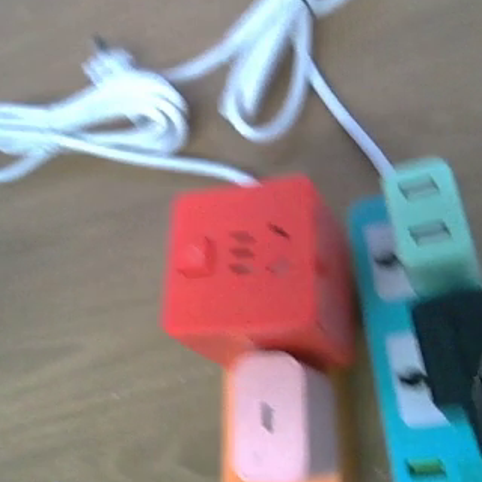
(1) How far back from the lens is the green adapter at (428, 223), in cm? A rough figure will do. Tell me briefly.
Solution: Estimated at 21 cm.
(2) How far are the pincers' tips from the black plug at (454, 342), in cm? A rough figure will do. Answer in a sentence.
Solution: The fingertips are 12 cm from the black plug at (454, 342).
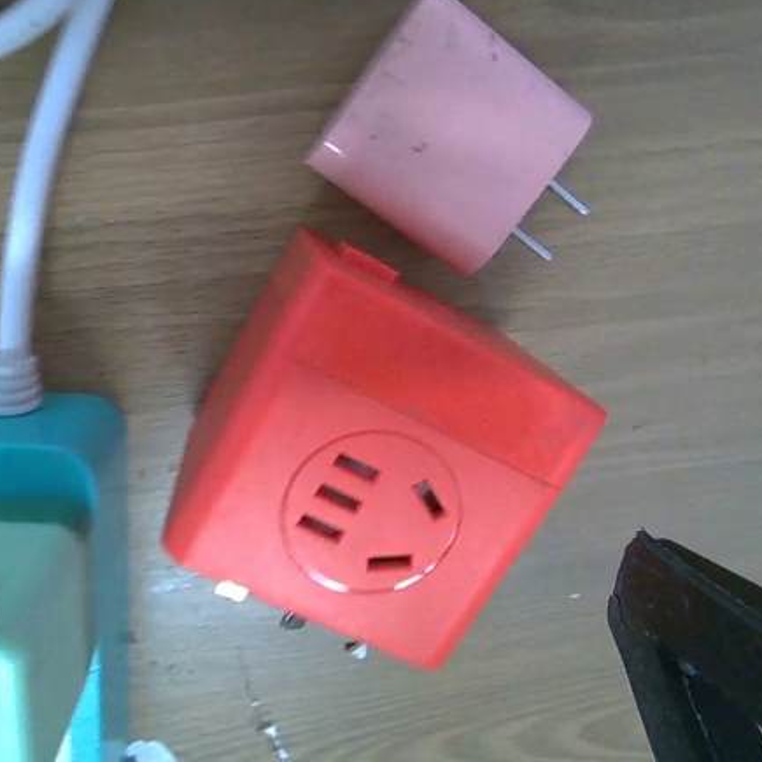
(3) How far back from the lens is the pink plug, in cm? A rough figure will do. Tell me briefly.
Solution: Estimated at 13 cm.
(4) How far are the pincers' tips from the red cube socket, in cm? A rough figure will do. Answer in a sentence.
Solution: The fingertips are 3 cm from the red cube socket.
